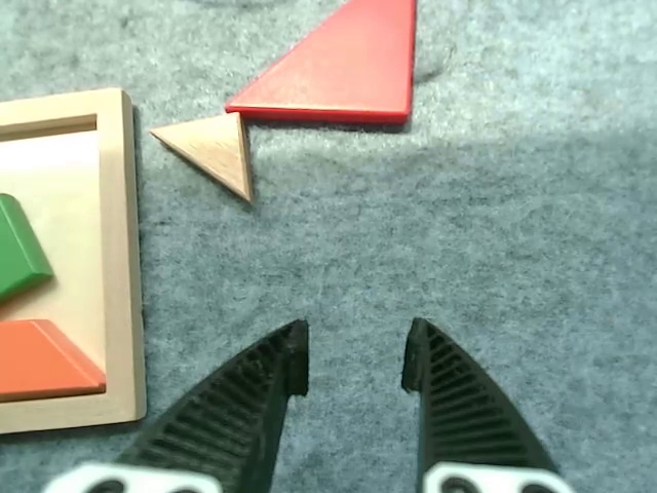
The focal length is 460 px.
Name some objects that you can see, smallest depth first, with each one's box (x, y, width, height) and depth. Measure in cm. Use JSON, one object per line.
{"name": "orange wooden block", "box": [0, 320, 106, 82], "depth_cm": 16.1}
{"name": "green wooden block", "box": [0, 194, 53, 108], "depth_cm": 16.3}
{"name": "natural wood triangle", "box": [151, 113, 102, 89], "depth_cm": 16.8}
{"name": "red wooden block", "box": [226, 0, 189, 124], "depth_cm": 17.1}
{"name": "wooden tray", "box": [0, 88, 146, 345], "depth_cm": 17.7}

